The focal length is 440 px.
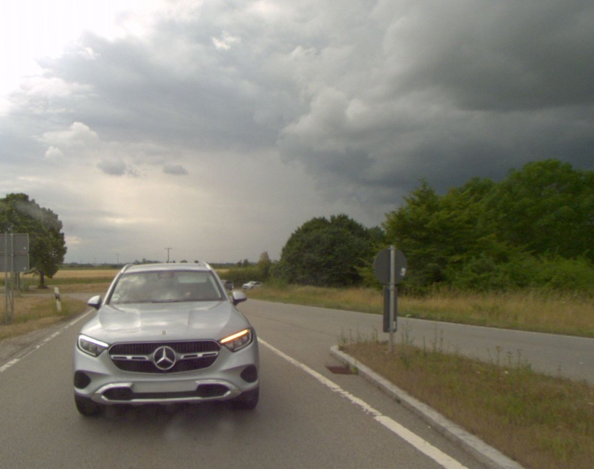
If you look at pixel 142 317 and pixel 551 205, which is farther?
pixel 551 205

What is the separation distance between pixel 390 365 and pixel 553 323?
410 inches

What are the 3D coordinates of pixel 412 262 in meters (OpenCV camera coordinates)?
(6.13, 1.73, 28.10)

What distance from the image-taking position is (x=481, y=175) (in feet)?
127

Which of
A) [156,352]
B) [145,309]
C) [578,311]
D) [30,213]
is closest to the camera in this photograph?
[156,352]

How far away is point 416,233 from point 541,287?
5918mm

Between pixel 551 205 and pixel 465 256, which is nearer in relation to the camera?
pixel 465 256

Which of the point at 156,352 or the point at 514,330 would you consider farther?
the point at 514,330

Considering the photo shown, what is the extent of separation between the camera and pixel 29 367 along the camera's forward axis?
21.9 ft

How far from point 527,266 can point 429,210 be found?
544 centimetres

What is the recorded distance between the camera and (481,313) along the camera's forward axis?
17.2 meters

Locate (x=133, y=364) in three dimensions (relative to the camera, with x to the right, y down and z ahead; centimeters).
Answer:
(-143, 113, 359)

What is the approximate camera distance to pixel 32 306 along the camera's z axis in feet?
60.1

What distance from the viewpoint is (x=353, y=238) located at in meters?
45.9

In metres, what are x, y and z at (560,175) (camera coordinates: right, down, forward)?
(13.82, -3.05, 29.70)

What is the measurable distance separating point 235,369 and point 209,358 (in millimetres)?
382

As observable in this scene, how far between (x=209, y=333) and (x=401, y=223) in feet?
76.4

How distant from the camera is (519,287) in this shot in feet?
78.4

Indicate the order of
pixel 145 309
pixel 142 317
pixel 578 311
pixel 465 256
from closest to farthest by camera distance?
pixel 142 317 < pixel 145 309 < pixel 578 311 < pixel 465 256

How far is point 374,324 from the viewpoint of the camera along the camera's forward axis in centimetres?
1446

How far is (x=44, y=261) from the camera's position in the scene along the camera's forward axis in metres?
40.6

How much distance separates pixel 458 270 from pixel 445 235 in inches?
78.6

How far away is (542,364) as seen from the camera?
8.74 metres
